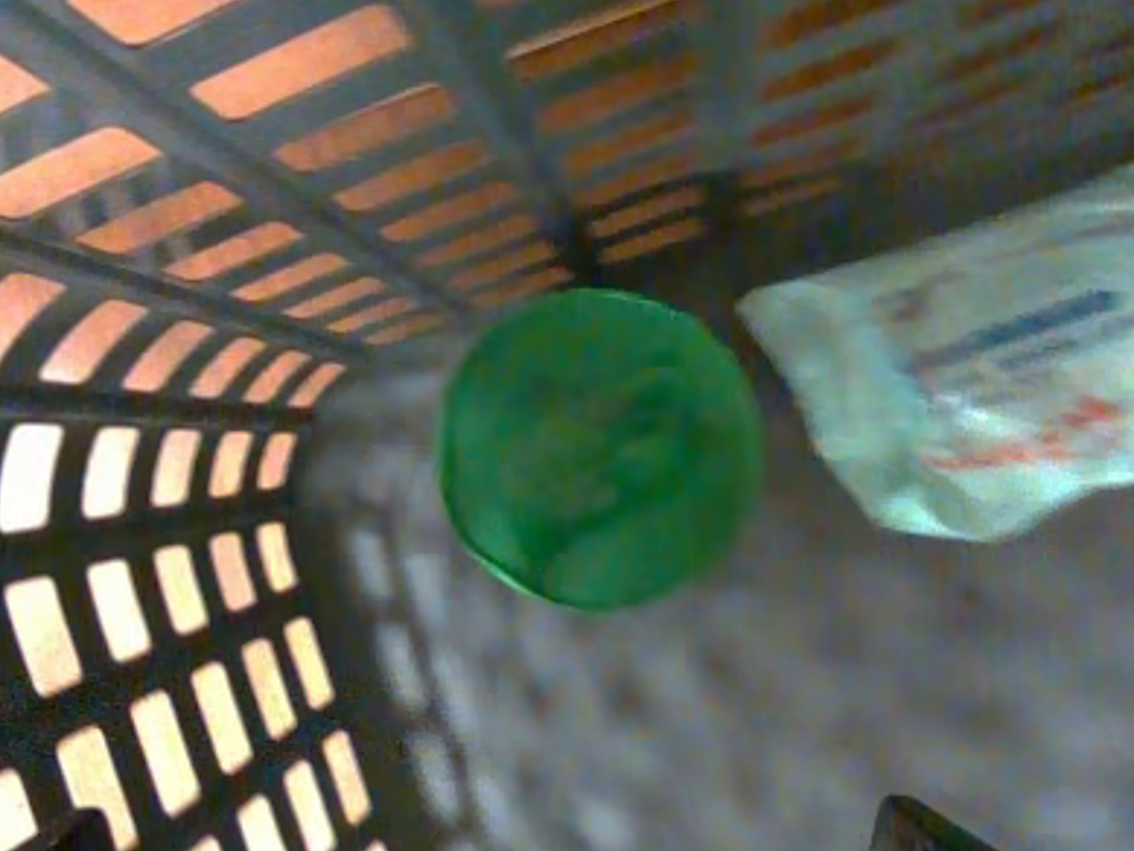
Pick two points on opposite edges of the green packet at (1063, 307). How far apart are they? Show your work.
True size ~ 7.4 cm
Endpoints: (1028, 209), (1127, 486)
Apparent size = sqrt((1127 - 1028)**2 + (486 - 209)**2) = 294 px
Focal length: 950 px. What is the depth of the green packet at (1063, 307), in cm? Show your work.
Depth = focal length * true size / apparent size = 950 * 7.4 / 294 = 23.9 cm
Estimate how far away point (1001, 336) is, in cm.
23.3
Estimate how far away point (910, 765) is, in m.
0.272
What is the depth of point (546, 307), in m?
0.197
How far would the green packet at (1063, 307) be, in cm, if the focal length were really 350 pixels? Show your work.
Depth = focal length * true size / apparent size = 350 * 7.4 / 294 = 8.8 cm
